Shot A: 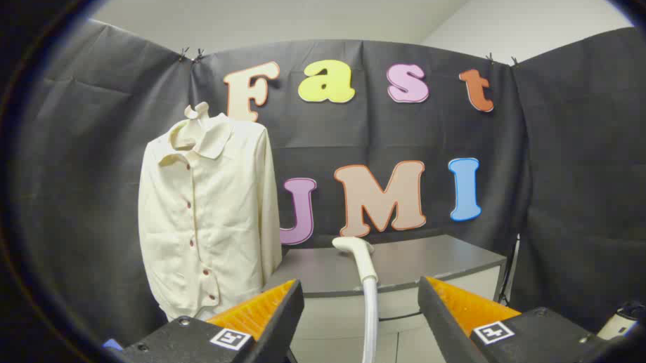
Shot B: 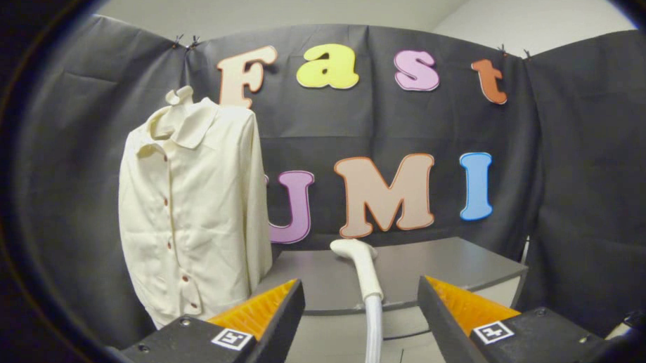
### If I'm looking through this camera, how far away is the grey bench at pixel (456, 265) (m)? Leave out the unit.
0.388

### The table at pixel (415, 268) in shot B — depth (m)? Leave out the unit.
0.413

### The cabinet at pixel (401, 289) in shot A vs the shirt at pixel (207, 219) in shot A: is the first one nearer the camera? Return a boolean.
true

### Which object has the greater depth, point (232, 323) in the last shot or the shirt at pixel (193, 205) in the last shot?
shirt at pixel (193, 205) in the last shot

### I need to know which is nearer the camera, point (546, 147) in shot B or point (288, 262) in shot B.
point (288, 262) in shot B

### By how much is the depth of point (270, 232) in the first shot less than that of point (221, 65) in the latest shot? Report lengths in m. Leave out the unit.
0.302

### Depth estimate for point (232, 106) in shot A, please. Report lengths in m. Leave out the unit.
0.884

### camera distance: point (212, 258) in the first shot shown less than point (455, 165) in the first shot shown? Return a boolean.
true

